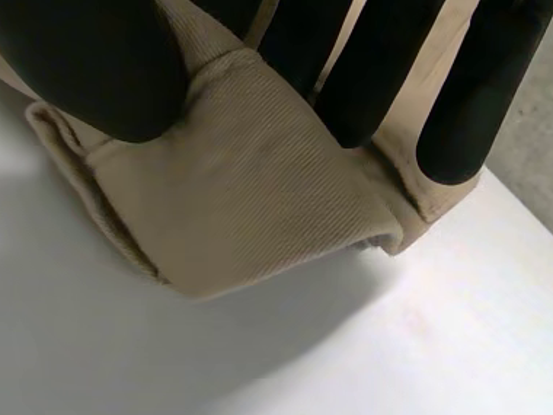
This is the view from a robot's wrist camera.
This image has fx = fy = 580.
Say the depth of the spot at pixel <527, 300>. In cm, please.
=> 42.2
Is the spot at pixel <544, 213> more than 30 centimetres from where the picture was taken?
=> yes
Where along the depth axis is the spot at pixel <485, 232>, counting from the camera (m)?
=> 0.450
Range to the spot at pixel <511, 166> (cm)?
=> 52.6
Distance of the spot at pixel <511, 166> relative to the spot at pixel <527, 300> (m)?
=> 0.152
